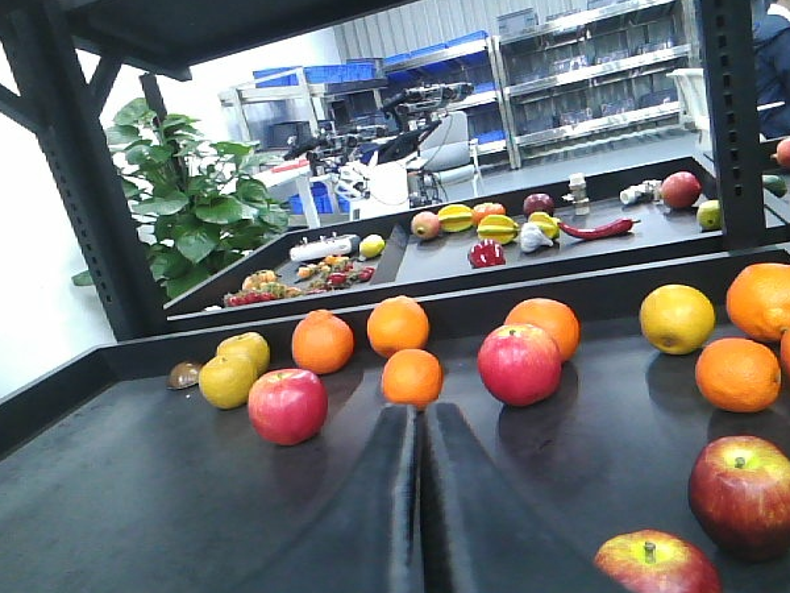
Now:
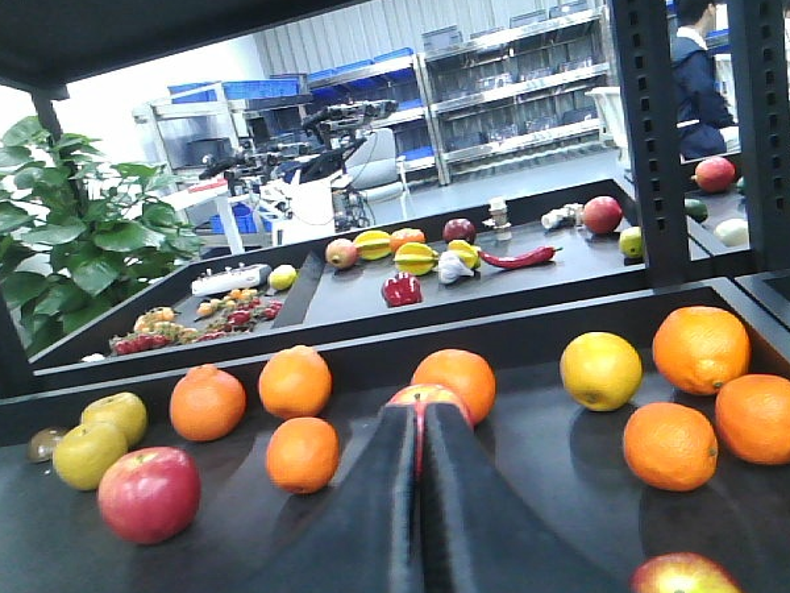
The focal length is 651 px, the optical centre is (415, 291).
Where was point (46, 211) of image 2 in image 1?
[151, 185]
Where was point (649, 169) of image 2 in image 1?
[729, 140]
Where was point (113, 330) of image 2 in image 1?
[226, 288]
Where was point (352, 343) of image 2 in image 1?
[445, 296]
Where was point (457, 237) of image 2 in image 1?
[537, 210]
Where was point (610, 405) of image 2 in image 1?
[684, 348]
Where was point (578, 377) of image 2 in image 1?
[656, 322]
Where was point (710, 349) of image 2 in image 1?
[779, 299]
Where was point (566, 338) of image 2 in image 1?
[644, 294]
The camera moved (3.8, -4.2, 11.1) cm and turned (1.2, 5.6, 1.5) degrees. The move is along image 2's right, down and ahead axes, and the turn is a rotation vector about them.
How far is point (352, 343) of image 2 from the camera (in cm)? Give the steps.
Same point in image 1: (445, 296)
Lens distortion: small
With the camera's turn undone = (445, 296) rotated by (-1.2, -5.6, -1.5) degrees = (382, 310)
Parallax in y = 310 - 343 = -33 px
Pixels from centre = 310 - 291 = 19 px
Depth = (focal length * move down - pixels from centre * move ahead) / parallax = (651 * (-4.2) - 19 * 11.1) / (-33) = (-2734.2 - 210.9) / (-33) = -2945.1 / (-33) = 89.2 cm
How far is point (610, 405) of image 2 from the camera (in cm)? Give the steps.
Same point in image 1: (684, 348)
Lens distortion: small
With the camera's turn undone = (684, 348) rotated by (-1.2, -5.6, -1.5) degrees = (614, 354)
Parallax in y = 354 - 405 = -51 px
Pixels from centre = 354 - 291 = 63 px
Depth = (focal length * move down - pixels from centre * move ahead) / parallax = (651 * (-4.2) - 63 * 11.1) / (-51) = (-2734.2 - 699.3) / (-51) = -3433.5 / (-51) = 67.3 cm
